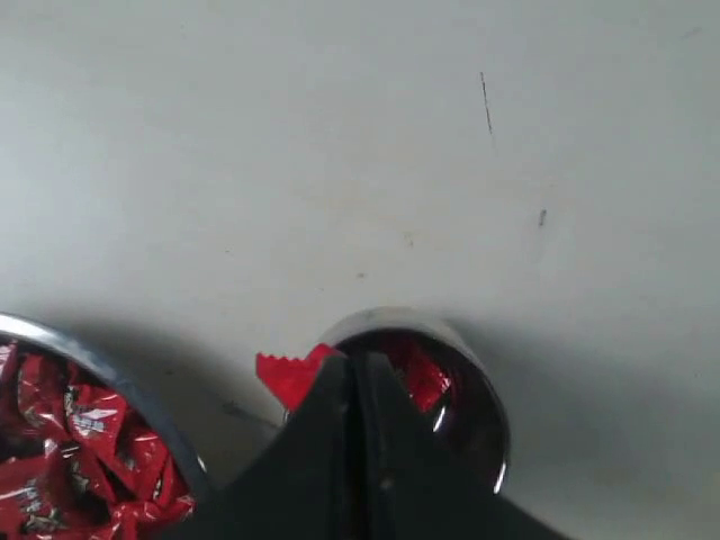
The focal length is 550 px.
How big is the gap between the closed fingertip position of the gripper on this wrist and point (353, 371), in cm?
1.7

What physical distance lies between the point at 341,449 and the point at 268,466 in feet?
0.037

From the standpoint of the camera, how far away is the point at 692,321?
235 mm

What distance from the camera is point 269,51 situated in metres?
0.252

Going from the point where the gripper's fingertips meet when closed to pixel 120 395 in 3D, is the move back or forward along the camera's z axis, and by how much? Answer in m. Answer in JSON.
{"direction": "forward", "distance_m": 0.088}

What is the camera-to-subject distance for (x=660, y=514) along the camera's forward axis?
0.755ft

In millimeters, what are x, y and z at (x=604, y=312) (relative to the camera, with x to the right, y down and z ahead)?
(105, 28, 237)

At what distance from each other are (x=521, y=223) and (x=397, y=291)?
0.061 meters

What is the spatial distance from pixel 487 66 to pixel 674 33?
82mm

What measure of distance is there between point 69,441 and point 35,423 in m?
0.017

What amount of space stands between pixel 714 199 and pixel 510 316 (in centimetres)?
10.0

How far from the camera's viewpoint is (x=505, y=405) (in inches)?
9.30

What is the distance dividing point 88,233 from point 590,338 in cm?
22.4

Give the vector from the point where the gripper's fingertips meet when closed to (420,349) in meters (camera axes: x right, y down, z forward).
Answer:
(0.023, 0.005, 0.080)

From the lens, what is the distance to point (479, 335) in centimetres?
23.8

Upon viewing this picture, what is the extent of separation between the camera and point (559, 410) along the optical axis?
0.770ft

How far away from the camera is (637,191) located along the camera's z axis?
240 millimetres

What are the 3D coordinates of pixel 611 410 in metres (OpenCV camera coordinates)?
(0.106, 0.069, 0.234)

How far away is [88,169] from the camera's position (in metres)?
0.252

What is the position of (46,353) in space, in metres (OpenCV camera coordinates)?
(-0.127, 0.044, 0.229)

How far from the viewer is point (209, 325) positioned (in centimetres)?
24.4

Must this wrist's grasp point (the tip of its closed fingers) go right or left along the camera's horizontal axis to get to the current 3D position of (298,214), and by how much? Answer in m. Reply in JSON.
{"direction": "left", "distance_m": 0.026}
